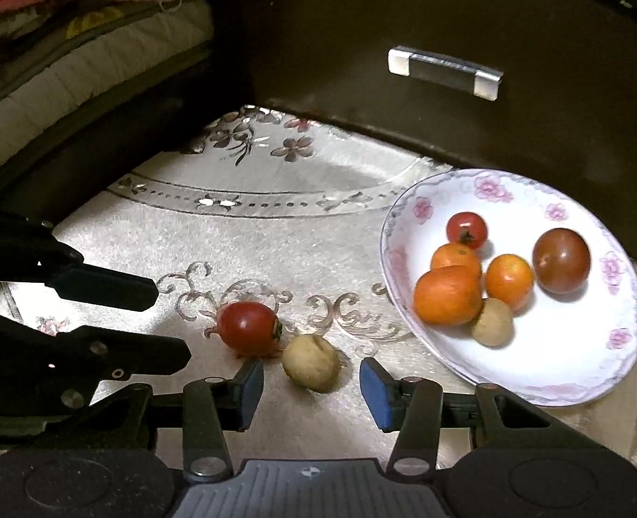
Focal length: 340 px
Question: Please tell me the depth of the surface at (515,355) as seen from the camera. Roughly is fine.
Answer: 6in.

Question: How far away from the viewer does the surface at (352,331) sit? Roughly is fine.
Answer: 8in.

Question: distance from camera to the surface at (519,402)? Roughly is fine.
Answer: 3in.

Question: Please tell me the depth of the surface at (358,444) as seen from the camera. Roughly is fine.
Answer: 6in.

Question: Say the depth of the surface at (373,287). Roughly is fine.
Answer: 8in.

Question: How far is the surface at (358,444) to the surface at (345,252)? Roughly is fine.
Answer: 5in.

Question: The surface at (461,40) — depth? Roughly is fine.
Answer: 8in.

